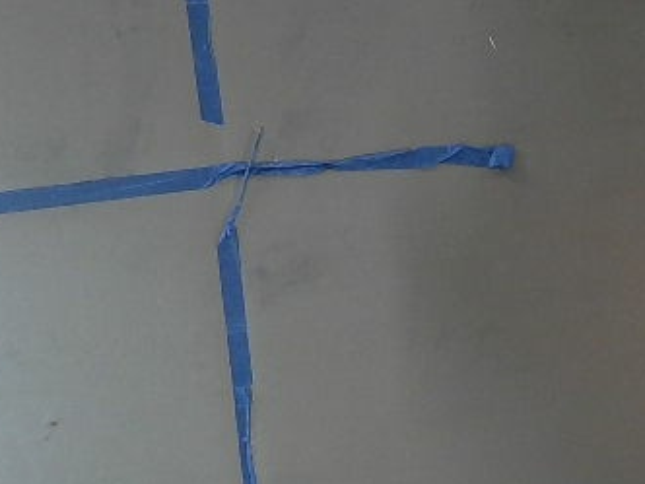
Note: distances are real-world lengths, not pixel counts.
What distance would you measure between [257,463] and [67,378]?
10.3 cm

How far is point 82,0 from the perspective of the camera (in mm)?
391

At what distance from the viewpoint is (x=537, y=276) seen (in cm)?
44.0

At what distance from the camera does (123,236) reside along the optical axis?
41.2cm

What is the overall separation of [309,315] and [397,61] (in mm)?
124

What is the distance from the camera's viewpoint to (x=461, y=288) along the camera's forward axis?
0.437 metres

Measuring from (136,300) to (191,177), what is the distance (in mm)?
64

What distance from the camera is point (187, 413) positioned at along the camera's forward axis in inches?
16.97

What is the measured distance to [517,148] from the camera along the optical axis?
428mm

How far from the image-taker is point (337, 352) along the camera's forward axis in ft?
1.427

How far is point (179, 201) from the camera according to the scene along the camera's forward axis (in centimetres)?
41.2

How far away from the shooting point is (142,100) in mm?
402

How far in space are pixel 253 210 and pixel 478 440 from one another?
0.526 feet

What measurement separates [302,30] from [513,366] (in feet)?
0.624

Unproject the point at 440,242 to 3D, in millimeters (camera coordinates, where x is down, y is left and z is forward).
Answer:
(0, -55, 431)

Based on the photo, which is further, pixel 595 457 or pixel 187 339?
pixel 595 457

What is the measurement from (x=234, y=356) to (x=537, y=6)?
0.212 meters

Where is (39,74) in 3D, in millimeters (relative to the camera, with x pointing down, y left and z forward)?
(-75, 126, 394)

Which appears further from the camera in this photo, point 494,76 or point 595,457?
point 595,457

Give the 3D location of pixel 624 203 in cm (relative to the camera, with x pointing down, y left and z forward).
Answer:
(-1.8, -14.1, 43.9)
